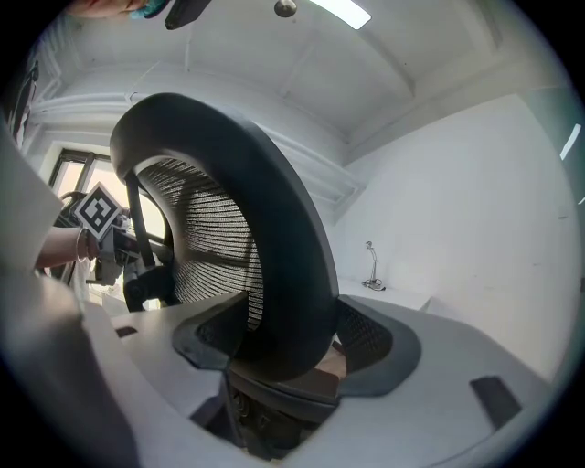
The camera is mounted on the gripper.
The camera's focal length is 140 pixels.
1. Estimate how far from the lens point (303, 311) is.
7.5 centimetres
2. Calculate the distance from point (322, 286) to point (407, 150).
178.3 centimetres
3. Say the depth of point (304, 282).
7.4 centimetres
4. depth of point (322, 286)
7.4 centimetres
5. Distance of point (407, 150) from the lens?
108.2 centimetres
6. how about point (276, 355), is it farther than 17 centimetres from the camera
no
